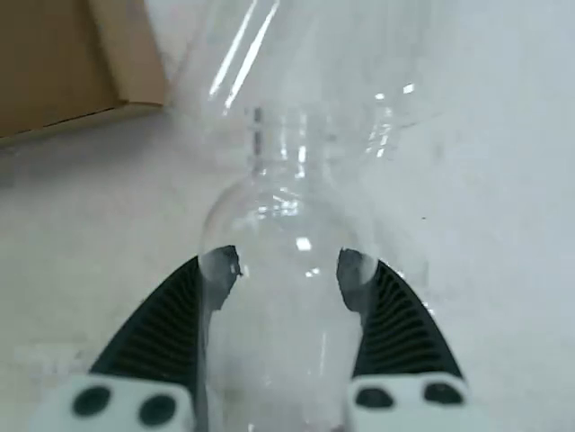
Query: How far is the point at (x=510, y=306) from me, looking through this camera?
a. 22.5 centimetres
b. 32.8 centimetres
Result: a
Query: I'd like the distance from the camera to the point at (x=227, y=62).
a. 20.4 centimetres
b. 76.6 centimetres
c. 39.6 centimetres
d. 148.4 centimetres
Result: a
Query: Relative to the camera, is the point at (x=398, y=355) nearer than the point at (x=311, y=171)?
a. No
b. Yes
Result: b
